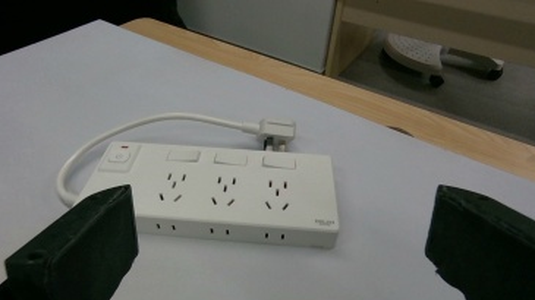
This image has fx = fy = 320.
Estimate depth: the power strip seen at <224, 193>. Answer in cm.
26.5 cm.
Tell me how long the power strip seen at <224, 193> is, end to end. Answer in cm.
21.1 cm.
